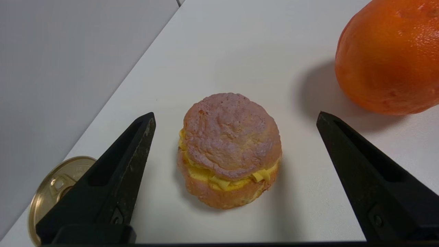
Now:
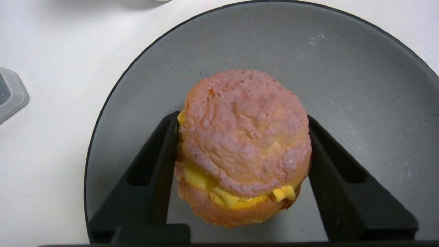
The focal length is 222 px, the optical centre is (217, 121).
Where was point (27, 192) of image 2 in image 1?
out of view
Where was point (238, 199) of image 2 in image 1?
moved
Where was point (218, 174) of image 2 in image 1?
moved
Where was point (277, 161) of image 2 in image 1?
moved
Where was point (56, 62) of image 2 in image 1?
out of view
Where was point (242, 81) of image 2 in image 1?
moved
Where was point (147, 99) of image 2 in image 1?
out of view
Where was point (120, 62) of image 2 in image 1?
out of view
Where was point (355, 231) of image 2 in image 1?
on the gripper
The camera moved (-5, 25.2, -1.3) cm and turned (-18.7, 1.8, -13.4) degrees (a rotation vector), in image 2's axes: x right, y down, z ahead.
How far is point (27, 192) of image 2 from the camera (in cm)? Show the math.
In image 1: out of view, so can't triangulate
Depth ≈ 17.8 cm
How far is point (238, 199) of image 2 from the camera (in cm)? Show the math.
In image 1: it moved, so can't triangulate
Depth ≈ 9.3 cm
